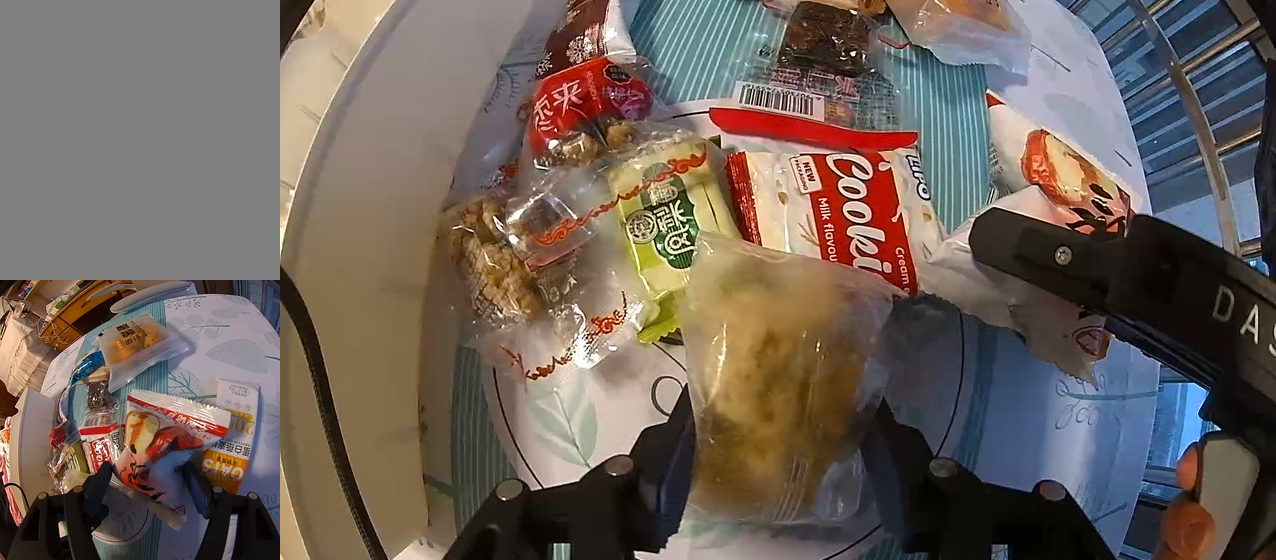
[request] please estimate depth for the red-and-white packet at (164,443)
(in inches) Answer in a sentence.
[reply] I'd estimate 3.2 inches.
[request] Find the distance between the oat bar at (230,435) and the camera. (in inches) Tell me briefly.
[reply] Roughly 3.7 inches from the viewpoint.
[request] Which is the closer of the two, the spot at pixel (216,426) or the spot at pixel (120,339)? Tell me briefly.
[reply] The spot at pixel (216,426).
[request] Could you estimate how far the spot at pixel (63,444) is from the camera? (in inches) Tell me briefly.
[reply] 7.3 inches, roughly.
[request] distance from camera to the spot at pixel (82,347)? (in inches) Tell me briefly.
[reply] Maybe 11.5 inches.
